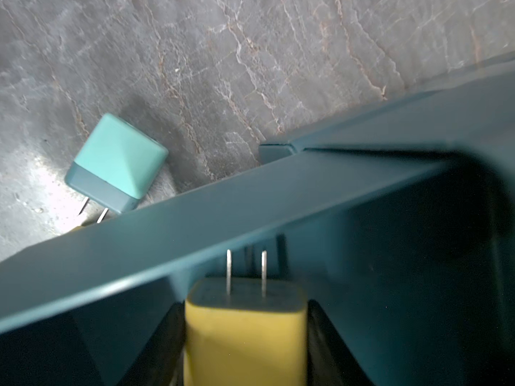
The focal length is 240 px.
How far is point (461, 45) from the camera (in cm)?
19.9
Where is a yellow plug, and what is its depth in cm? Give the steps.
Position in the image: (242, 354)
Edge pixels: (185, 321), (307, 321)
Size in pixels = 307 - 185 = 122 px
True size ≈ 4.0 cm
Distance = focal length · true size / size in pixels = 240 · 4.0 / 122 = 7.9 cm
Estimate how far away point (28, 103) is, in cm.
15.1
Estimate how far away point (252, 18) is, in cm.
16.8
